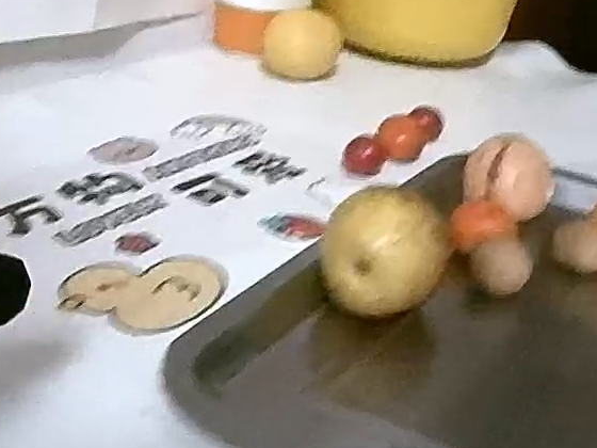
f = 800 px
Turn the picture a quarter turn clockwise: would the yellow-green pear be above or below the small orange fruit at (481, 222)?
above
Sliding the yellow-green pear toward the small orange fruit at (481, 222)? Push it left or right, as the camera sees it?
right
